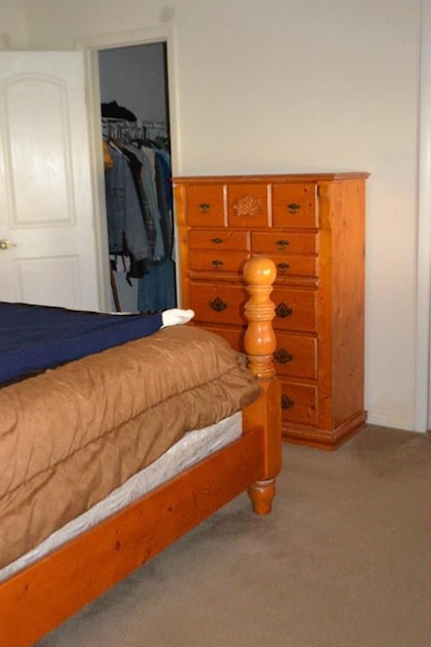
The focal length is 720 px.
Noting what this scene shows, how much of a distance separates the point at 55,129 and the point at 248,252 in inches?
63.0

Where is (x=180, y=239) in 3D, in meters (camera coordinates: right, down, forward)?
(-0.18, -0.43, 3.64)

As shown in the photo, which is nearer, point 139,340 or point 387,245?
point 139,340

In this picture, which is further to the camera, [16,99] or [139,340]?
[16,99]

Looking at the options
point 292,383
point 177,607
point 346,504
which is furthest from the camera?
point 292,383

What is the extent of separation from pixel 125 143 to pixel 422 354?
249cm

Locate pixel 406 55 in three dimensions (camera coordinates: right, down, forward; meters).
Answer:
(0.89, -1.25, 3.28)

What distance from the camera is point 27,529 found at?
5.66 feet

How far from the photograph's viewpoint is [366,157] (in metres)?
3.48

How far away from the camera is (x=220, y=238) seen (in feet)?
11.5

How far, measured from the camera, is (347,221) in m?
3.32

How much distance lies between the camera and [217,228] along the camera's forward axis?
3.50 metres

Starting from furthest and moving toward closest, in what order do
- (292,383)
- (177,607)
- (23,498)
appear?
(292,383) > (177,607) > (23,498)

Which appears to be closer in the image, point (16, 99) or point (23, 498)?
point (23, 498)

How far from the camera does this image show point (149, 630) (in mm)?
2149

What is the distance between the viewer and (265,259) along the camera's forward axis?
8.53 ft

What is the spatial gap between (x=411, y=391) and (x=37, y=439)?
90.4 inches

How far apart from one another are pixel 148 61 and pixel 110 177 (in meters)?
1.23

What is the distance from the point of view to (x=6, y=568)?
1748 mm

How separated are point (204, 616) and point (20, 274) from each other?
8.79 feet

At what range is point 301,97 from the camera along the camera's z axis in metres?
3.59

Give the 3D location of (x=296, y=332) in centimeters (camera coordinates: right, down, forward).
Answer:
(38, 4, 338)

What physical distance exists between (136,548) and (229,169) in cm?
231
